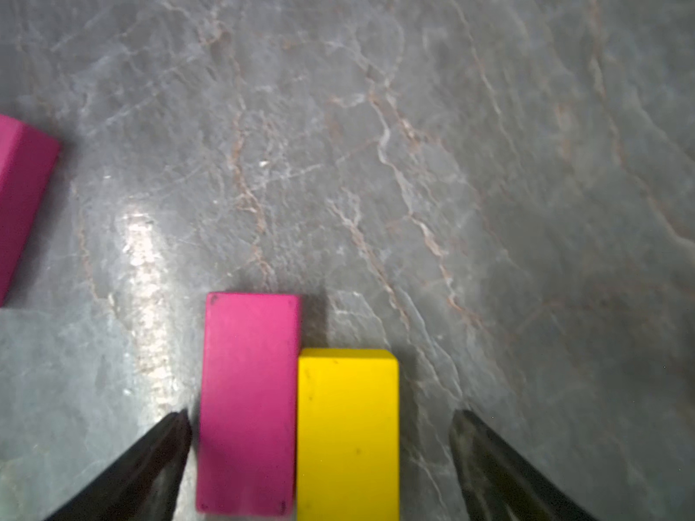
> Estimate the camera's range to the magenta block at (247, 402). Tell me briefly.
Maybe 8.4 cm.
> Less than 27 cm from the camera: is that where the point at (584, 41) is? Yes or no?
Yes
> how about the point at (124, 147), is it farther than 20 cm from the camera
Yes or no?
No
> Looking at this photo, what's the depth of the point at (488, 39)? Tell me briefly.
Around 11.4 cm.
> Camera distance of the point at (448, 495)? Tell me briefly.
10.2 cm from the camera.
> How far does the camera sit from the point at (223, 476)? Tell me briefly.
Maybe 8.2 cm.
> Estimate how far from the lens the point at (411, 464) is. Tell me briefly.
About 10.1 cm from the camera.
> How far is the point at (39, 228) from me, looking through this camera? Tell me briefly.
Approximately 9.5 cm.
